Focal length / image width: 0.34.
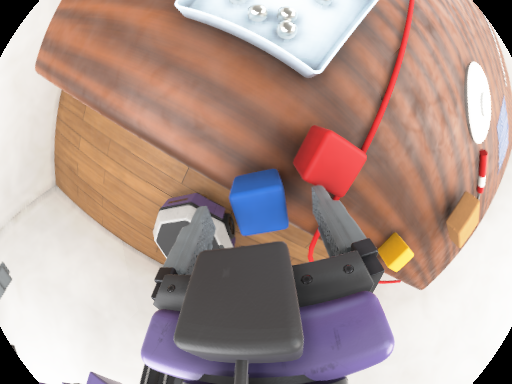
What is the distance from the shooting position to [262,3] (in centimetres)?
10.3

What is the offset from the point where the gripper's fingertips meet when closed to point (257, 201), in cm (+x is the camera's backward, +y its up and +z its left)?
(0.4, 0.7, 0.3)

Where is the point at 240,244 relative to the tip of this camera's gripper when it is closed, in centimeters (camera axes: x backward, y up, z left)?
(-107.2, -36.7, 11.7)

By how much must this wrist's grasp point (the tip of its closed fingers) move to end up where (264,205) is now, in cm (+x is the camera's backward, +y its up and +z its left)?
(0.3, 0.4, -0.3)

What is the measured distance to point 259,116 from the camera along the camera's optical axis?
6.53 inches

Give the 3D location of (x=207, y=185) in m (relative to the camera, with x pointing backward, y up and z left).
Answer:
(-1.015, 0.039, 0.290)

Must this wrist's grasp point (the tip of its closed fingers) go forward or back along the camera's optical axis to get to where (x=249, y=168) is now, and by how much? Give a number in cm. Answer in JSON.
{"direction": "forward", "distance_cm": 3.4}

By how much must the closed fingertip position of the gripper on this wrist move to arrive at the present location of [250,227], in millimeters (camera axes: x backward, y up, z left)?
(-9, -19, 10)

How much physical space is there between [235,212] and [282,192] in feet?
0.153

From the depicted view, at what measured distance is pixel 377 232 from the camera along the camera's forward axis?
9.45 inches

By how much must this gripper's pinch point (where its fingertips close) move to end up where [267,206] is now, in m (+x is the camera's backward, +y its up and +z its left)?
(0.002, 0.003, -0.006)

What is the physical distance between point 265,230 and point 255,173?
61mm

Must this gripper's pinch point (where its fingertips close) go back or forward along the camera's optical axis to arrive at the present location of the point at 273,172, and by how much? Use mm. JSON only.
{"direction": "forward", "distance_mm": 19}

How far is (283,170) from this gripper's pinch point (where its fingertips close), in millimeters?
59

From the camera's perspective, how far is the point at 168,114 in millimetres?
162

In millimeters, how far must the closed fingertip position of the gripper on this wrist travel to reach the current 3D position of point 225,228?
808

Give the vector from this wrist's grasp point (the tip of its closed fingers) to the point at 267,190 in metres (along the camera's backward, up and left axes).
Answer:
(0.008, 0.017, -0.006)

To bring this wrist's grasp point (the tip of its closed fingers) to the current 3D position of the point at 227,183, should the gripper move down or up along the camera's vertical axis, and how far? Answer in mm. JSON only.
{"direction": "up", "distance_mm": 26}

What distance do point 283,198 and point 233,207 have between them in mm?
46

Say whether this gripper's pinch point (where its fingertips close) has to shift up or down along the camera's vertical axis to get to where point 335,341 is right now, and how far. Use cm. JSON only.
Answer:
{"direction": "down", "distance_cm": 3.0}
